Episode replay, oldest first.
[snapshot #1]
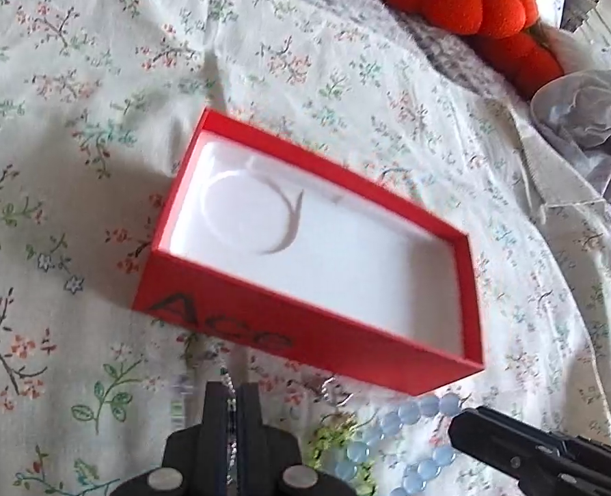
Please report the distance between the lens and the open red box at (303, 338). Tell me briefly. Its depth is about 19.1cm.
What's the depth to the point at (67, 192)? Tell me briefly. Around 19.7cm.
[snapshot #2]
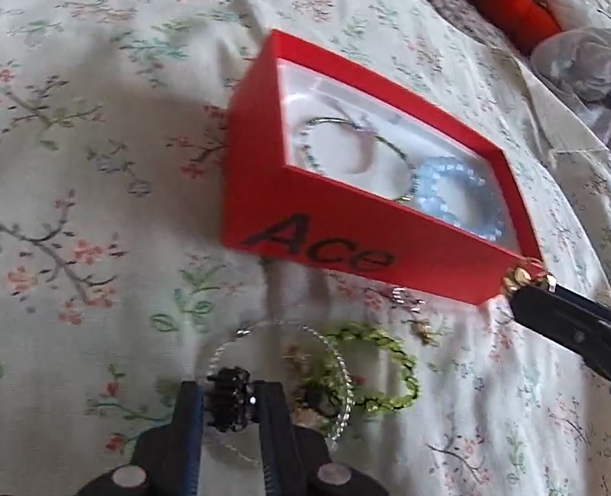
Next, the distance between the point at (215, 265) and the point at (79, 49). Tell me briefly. 14.9cm or so.
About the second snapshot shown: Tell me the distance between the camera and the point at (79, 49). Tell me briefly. Looks like 19.4cm.
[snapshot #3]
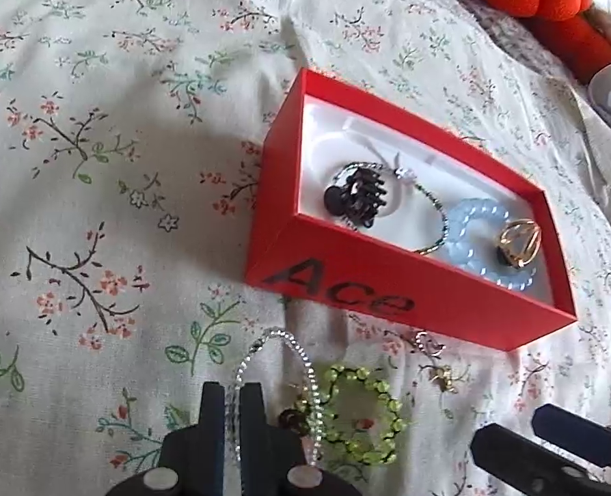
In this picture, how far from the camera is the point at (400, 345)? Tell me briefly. Depth: 20.3cm.
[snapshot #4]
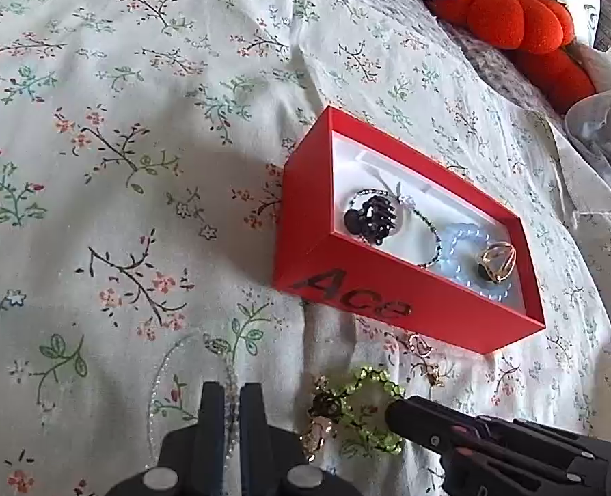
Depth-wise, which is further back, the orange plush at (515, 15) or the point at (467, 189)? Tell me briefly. I think the orange plush at (515, 15).
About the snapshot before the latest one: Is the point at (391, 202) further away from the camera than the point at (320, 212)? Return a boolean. True
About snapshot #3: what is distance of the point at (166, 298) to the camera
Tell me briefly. It's 17.0cm away.
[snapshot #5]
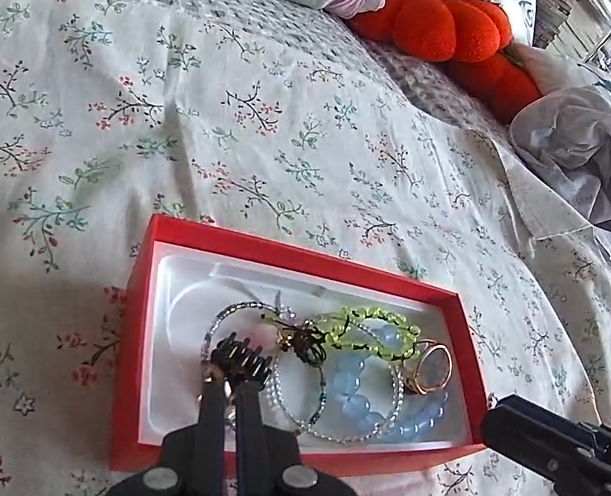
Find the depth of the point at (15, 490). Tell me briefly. Somewhere near 11.3cm.
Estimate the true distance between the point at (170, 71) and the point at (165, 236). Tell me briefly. Just about 22.0cm.
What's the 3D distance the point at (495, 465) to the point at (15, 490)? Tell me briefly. 29.5cm
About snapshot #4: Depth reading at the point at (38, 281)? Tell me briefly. Somewhere near 15.4cm.
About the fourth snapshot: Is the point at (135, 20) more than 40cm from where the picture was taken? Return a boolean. False
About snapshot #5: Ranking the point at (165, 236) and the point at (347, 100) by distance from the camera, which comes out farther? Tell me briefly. I think the point at (347, 100).
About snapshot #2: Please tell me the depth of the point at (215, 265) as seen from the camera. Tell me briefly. About 17.7cm from the camera.
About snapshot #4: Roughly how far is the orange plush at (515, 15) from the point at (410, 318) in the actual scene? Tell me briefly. roughly 77.0cm
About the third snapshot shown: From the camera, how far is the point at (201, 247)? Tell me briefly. That's 19.1cm.
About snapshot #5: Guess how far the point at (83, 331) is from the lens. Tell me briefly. Close to 17.1cm.
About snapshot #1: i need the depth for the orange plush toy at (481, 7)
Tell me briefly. 66.6cm.
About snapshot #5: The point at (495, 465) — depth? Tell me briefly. Estimated at 25.3cm.
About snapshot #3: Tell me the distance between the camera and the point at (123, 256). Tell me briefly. It's 17.1cm away.
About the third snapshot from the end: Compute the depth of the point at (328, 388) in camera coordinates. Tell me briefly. 18.2cm or so.
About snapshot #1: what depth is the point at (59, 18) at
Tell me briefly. About 27.9cm.
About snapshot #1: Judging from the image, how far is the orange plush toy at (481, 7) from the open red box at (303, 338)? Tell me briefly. About 77.9cm, straight-line.
